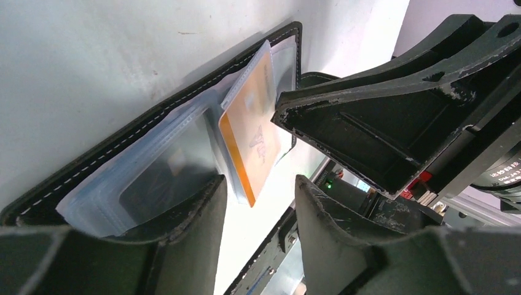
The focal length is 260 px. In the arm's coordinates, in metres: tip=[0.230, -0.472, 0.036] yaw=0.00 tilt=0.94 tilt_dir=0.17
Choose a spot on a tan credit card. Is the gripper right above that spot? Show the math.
Tan credit card: pixel (250, 134)
Spot straight below the gripper: (238, 168)
Gap right in the picture ≈ 0.014 m
Gap up in the picture ≈ 0.016 m
Picture right, in the arm's axes = (cos(yaw), sin(yaw)) = (cos(0.00), sin(0.00)) = (1.000, 0.000)
Picture up, in the arm's axes = (-sin(yaw), cos(yaw)) = (0.000, 1.000)
Move = gap right * picture right + gap up * picture up = 0.014 * (1.000, 0.000) + 0.016 * (0.000, 1.000) = (0.014, 0.016) m
Target = tip + move = (0.230, -0.472) + (0.014, 0.016) = (0.244, -0.456) m
Distance to move = sqrt(0.014^2 + 0.016^2) = 0.021 m
Lined up (within 0.02 m)? 0.021 >= 0.02, so no
